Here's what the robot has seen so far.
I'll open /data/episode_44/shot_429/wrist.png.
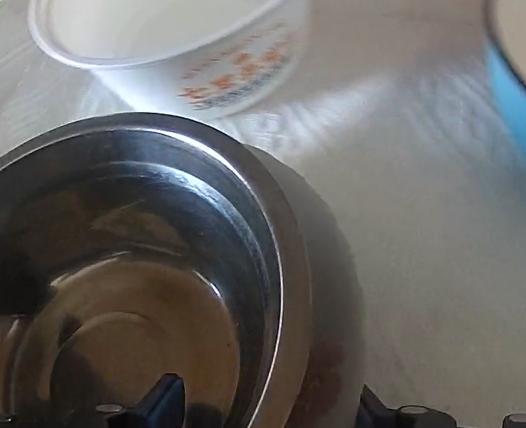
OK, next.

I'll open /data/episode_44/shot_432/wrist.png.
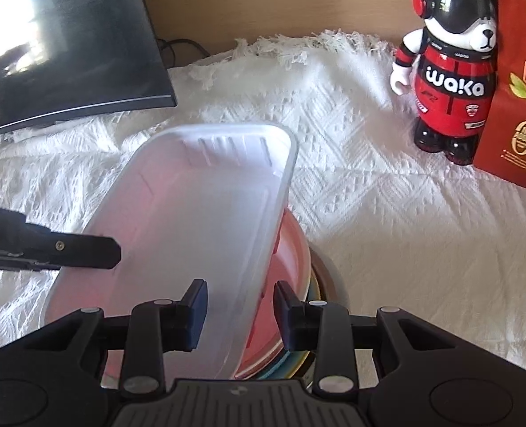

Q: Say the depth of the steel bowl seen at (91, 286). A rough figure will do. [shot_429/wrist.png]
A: Roughly 165 millimetres
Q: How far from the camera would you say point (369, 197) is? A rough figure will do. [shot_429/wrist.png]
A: Roughly 209 millimetres
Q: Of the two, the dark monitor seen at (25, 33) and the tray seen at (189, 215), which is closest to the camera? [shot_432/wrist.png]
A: The tray
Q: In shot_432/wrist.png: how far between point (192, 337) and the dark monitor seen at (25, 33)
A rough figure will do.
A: Roughly 503 millimetres
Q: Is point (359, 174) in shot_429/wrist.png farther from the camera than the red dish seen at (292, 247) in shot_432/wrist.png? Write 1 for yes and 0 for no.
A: 1
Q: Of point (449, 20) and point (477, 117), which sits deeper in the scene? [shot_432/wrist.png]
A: Point (477, 117)
